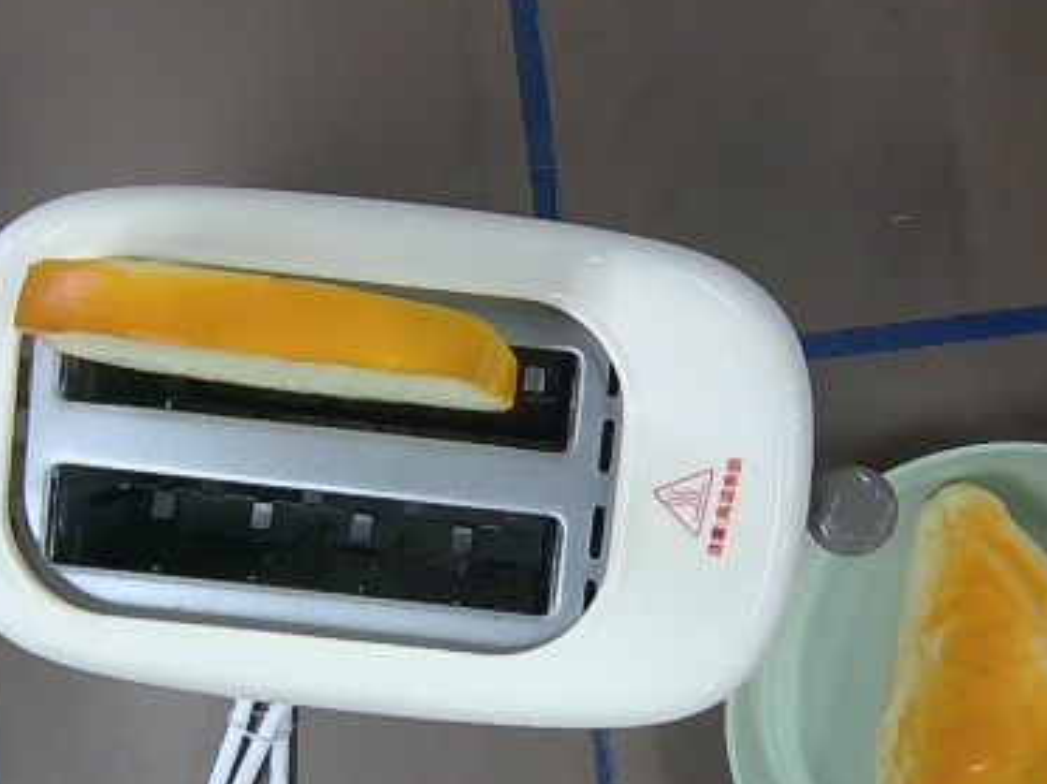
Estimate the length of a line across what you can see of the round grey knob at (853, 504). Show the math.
Actual span ~ 2.4 cm
Edges: (853, 467), (853, 557)
Span in the image = 557 - 467 = 90 px
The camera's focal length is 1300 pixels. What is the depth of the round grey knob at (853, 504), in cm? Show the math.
Depth = focal length * actual span / span in the image = 1300 * 2.4 / 90 = 34.7 cm
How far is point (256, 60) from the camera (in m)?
0.47
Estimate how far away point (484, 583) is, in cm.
35.1
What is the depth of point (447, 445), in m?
0.33
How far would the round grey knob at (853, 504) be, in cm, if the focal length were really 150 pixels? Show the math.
Depth = focal length * actual span / span in the image = 150 * 2.4 / 90 = 4.0 cm
